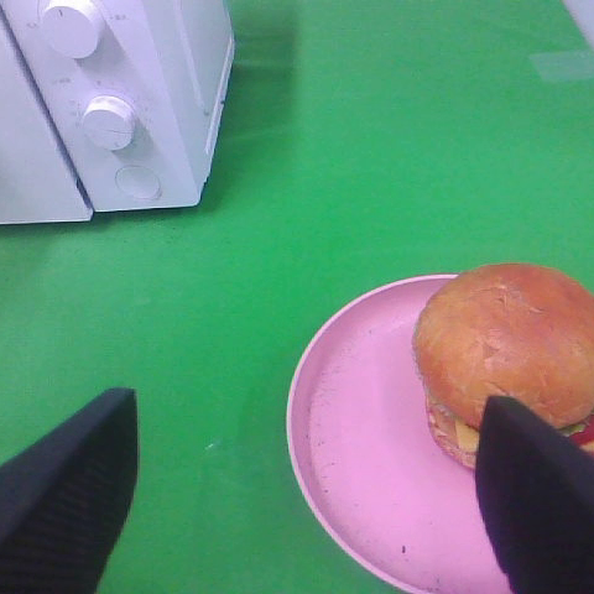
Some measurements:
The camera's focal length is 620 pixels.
### Tool tip moves 0.1 m along its heading. Still short of the pink plate @ [366, 472] afterwards?
Yep.

### Which way should I jog the tool to line it up with the pink plate @ [366, 472], left or right?
Going by the photo, right.

### After a 0.4 m push forward along its pointing axis, is the end effector still shy of the burger @ [516, 345]?
Nope.

### in my own camera frame should I move up or down so I'm pointing straight at the pink plate @ [366, 472]
Down, toward the pink plate @ [366, 472].

